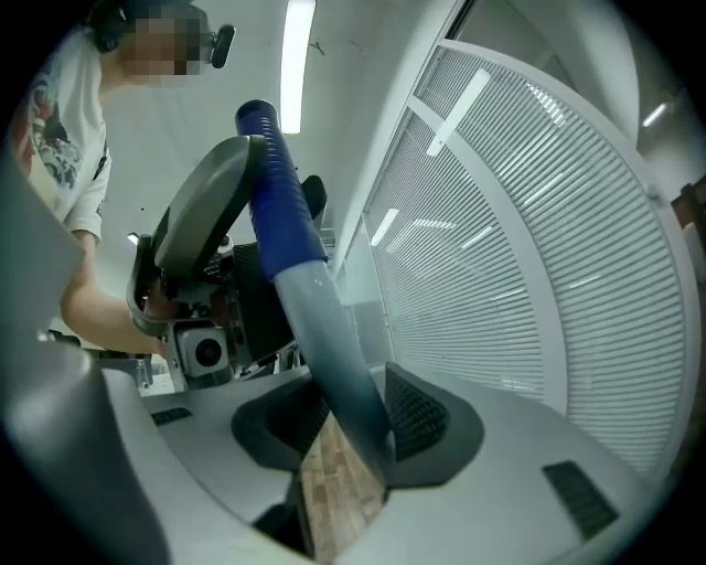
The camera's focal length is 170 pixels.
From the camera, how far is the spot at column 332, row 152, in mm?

2313 millimeters.

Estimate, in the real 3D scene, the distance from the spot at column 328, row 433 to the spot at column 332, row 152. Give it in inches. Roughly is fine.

155 inches.

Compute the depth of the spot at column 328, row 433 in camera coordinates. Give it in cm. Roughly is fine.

151 centimeters.

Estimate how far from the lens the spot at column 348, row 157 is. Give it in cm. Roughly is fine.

212 centimeters.

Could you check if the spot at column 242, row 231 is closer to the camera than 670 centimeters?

Yes.

